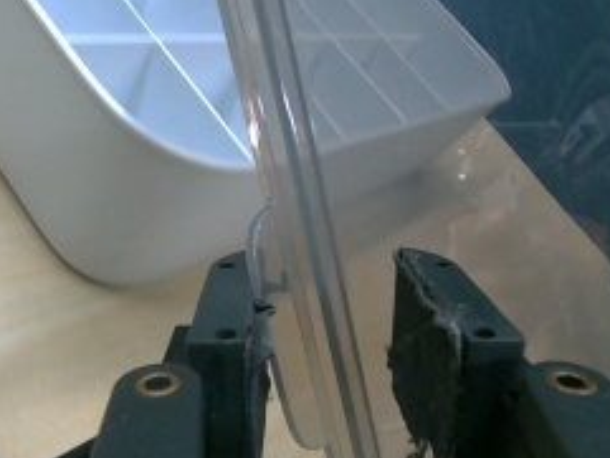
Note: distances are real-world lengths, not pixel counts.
(1) how far pixel [446, 368] from pixel [140, 135]
A rough figure will do.
Solution: 10 cm
(2) How far does pixel [137, 360] lie from the point of view of this shot? A rough figure will do.
Solution: 19 cm
(3) Would pixel [140, 347] be farther from the viewpoint than pixel [140, 135]? Return a boolean.
Solution: True
(4) In the actual world, pixel [137, 360] is how far from pixel [312, 340]? A rough figure will do.
Solution: 12 cm
(5) For this image, determine the depth of pixel [79, 350]. A rough figure will do.
Solution: 18 cm
(6) Taking depth into account, what's the distance between pixel [79, 350] and pixel [59, 188]? A rough figure will do.
Solution: 5 cm
(7) distance camera pixel [446, 368]
A rough figure will do.
Solution: 8 cm
